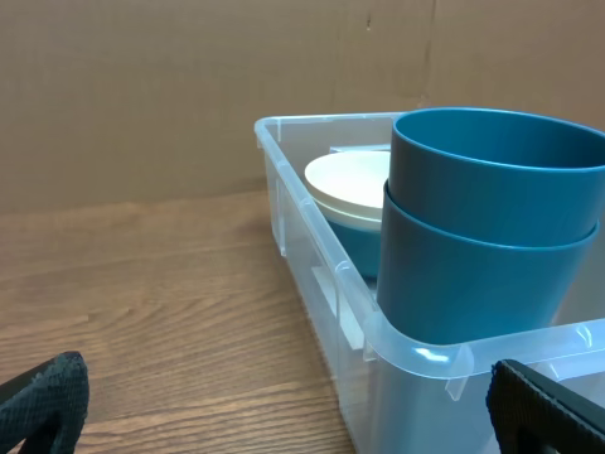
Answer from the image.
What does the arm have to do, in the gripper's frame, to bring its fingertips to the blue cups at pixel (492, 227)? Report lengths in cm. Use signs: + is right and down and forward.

(+7.3, -0.7, +6.2)

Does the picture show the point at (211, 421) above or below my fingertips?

below

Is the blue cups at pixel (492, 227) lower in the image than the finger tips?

no

